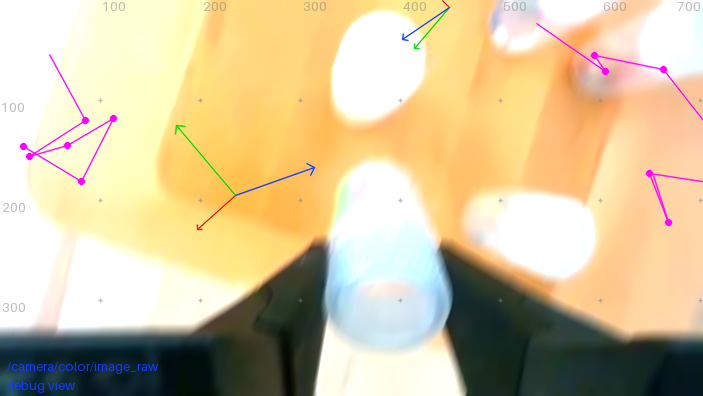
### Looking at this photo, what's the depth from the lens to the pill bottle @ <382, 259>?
8.4 cm

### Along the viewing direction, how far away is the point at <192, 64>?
18.4 cm

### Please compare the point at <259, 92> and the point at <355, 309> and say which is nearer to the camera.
The point at <355, 309>

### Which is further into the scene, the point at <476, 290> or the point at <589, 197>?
The point at <589, 197>

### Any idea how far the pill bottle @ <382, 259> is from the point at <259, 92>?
13.9 cm

